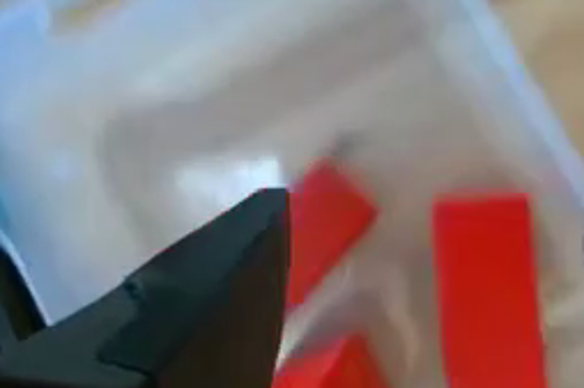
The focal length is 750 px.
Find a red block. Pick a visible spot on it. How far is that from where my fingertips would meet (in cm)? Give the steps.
Where the fingertips would meet: at (450, 228), depth ≈ 11.0 cm
Red block: at (481, 221), depth ≈ 21.9 cm
Ahead = object depth - fingertip depth = 21.9 - 11.0 = 10.9 cm
Right of the fingertips ≈ 1.9 cm
Down from the fingertips ≈ 1.7 cm
Total distance = √(ahead² + right² + down²) = √(10.9² + 1.9² + 1.7²) = 11.2 cm
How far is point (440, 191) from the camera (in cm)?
23.9
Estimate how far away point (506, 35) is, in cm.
24.0
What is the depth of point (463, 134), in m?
0.239
